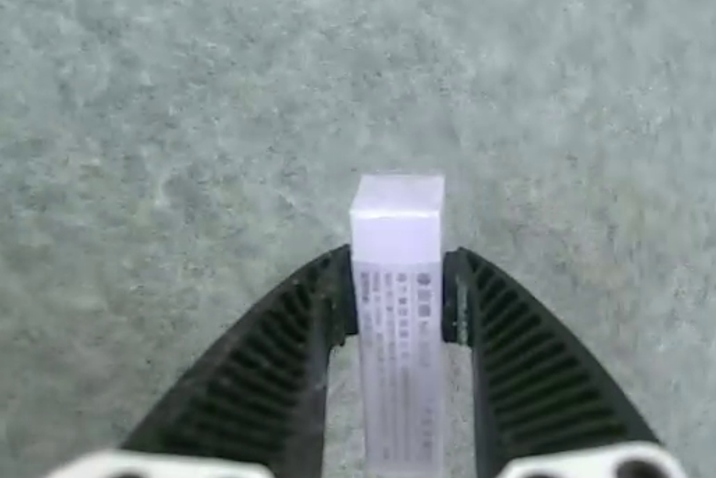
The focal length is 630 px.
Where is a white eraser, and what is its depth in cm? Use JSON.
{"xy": [400, 335], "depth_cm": 13.6}
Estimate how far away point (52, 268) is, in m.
0.167
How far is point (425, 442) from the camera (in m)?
0.147
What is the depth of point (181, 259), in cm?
17.5
